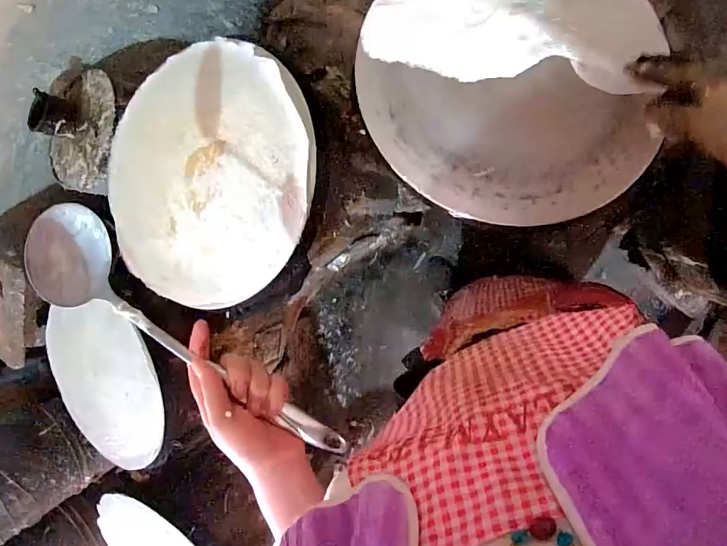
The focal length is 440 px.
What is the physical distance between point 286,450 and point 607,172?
43.5 centimetres

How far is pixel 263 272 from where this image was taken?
1.836 ft

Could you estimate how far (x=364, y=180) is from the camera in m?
0.74

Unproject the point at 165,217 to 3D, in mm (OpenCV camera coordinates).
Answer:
(-294, -75, 592)

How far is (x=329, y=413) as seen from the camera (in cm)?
153.1

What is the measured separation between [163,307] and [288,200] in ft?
1.18

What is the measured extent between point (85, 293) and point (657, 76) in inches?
23.17

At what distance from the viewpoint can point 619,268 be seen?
1.14 meters

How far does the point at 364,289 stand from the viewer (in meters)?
1.42

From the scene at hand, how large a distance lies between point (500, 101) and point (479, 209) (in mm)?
126

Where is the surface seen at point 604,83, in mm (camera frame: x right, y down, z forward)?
(269, -212, 402)

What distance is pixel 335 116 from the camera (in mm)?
619

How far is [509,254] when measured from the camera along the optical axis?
50.07 inches

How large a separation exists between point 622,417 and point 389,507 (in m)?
0.14

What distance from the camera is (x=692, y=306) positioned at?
0.80 metres

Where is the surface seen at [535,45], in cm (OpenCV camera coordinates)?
(18.5, -24.9, 40.4)

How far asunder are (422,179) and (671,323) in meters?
1.02

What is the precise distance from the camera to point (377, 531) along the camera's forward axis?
20.9 centimetres
